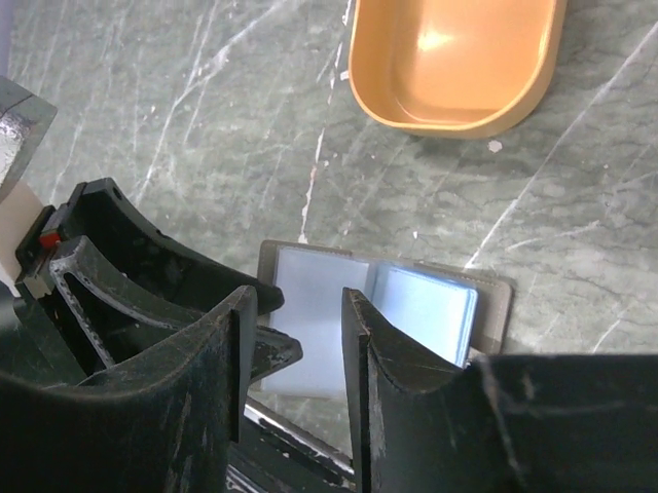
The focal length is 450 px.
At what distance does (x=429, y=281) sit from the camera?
25.7 centimetres

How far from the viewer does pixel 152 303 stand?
0.183 m

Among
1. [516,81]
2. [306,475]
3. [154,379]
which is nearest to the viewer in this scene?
[154,379]

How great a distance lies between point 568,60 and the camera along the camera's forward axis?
0.233 m

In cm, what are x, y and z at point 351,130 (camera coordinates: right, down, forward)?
(1.5, -7.8, 30.1)

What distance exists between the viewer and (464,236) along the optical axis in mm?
265

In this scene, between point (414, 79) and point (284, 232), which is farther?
point (284, 232)

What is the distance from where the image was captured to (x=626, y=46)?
0.220m

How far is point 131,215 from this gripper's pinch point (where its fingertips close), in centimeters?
12.6

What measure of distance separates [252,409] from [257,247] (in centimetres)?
13.1

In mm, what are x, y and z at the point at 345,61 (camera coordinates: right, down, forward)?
(11, -126, 301)

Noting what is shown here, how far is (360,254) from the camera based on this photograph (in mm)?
300

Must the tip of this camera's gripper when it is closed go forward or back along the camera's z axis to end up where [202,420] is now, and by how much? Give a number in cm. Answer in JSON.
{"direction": "back", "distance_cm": 7.0}

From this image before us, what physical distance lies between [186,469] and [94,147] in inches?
18.74

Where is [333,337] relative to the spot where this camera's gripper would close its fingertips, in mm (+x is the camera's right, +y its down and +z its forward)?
(13, 44, 155)

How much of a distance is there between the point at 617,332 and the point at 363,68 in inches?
7.64

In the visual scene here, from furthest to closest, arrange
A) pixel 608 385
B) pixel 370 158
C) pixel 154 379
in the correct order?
pixel 370 158 → pixel 154 379 → pixel 608 385

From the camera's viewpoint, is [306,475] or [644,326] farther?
[306,475]

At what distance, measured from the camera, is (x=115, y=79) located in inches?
17.29

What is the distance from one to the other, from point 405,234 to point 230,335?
0.631 ft

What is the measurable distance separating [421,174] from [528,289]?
0.091 m

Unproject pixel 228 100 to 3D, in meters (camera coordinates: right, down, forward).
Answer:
(-0.082, -0.119, 0.360)

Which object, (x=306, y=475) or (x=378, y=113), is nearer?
(x=378, y=113)

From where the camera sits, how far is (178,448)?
0.066 metres

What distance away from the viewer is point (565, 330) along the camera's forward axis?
0.239 meters

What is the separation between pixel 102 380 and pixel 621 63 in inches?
10.25

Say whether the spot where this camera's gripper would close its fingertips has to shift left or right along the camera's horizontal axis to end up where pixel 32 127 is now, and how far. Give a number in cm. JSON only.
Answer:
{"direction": "left", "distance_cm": 9.1}
